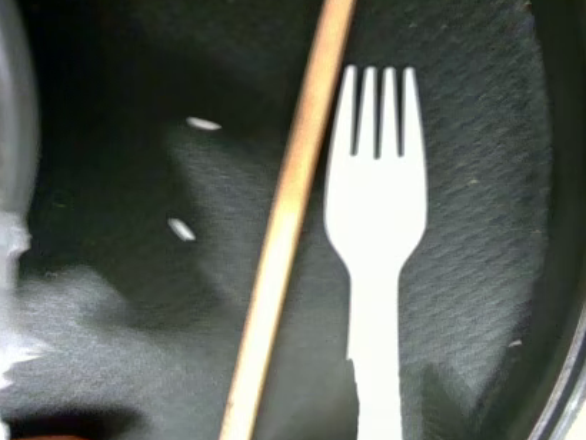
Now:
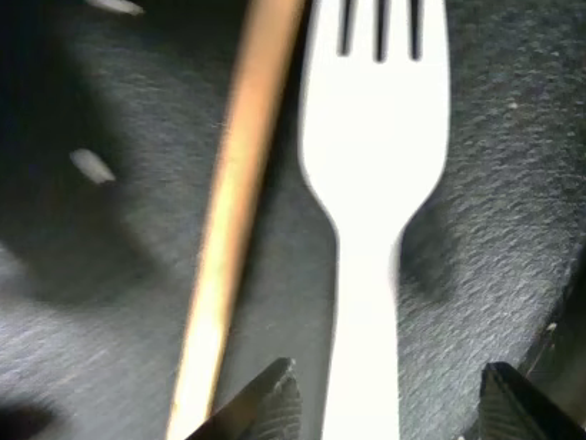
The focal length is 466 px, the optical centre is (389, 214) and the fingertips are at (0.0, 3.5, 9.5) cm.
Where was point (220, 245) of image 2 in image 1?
[267, 283]
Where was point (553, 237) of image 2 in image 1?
[510, 274]
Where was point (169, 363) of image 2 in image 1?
[226, 376]
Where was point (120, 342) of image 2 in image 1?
[191, 360]
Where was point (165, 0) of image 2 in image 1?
[236, 121]
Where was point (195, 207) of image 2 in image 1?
[249, 257]
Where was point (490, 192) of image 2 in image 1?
[462, 242]
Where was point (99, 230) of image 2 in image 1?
[181, 275]
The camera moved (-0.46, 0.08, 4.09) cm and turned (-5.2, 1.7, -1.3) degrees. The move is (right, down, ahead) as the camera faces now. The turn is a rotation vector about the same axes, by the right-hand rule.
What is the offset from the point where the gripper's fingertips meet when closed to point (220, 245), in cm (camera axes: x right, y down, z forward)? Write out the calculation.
In image 1: (267, 283)
Lens distortion: small
Corrected for the turn = (267, 283) rotated by (5.2, -1.7, 1.3) degrees = (252, 238)
Parallax in x = 252 - 220 = 32 px
Pixels from centre = 252 - 389 = -137 px
Depth = (focal length × move right - pixels from centre × move ahead) / parallax = (466 × (-0.46) - (-137) × 4.09) / 32 = (-214.36 - (-560.33)) / 32 = 345.97 / 32 = 10.8 cm
Right of the camera = (x - centre x) × depth / focal length = (220 - 389) × 10.8 / 466 = -3.9 cm
Down from the camera = (y - centre y) × depth / focal length = (245 - 214) × 10.8 / 466 = 0.7 cm
From the fingertips = (right, down, depth) - fingertips = (-3.9, 0.7, 10.8) - (0.0, 3.5, 9.5) = (-3.9, -2.8, 1.3) cm
Between the fingers? no
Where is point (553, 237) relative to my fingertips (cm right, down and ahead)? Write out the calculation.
In image 1: (510, 274)
Lens distortion: small
Corrected for the turn = (510, 274) rotated by (5.2, -1.7, 1.3) degrees = (494, 234)
Parallax in x = 494 - 553 = -59 px
Pixels from centre = 494 - 389 = 105 px
Depth = (focal length × move right - pixels from centre × move ahead) / parallax = (466 × (-0.46) - 105 × 4.09) / (-59) = (-214.36 - 429.45) / (-59) = -643.81 / (-59) = 10.9 cm
Right of the camera = (x - centre x) × depth / focal length = (553 - 389) × 10.9 / 466 = 3.8 cm
Down from the camera = (y - centre y) × depth / focal length = (237 - 214) × 10.9 / 466 = 0.5 cm
From the fingertips = (right, down, depth) - fingertips = (3.8, 0.5, 10.9) - (0.0, 3.5, 9.5) = (3.8, -3.0, 1.4) cm
Between the fingers? no
